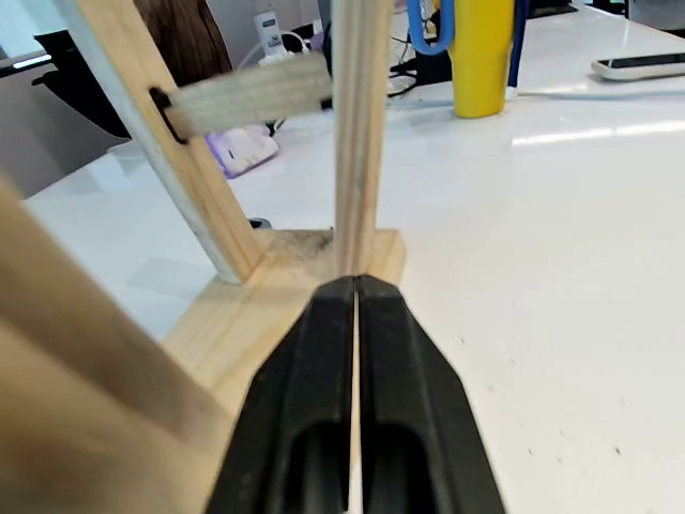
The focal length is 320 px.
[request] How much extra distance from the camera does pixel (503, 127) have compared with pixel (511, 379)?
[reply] I'd say 24.2 centimetres.
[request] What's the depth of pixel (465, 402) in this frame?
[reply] It's 6.1 centimetres away.
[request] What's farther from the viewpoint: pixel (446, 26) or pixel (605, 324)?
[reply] Pixel (446, 26), I'd say.
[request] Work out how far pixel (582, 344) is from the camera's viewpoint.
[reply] About 17.3 centimetres.
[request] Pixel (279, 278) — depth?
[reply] That's 24.3 centimetres.
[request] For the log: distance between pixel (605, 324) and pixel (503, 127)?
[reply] About 31.5 centimetres.
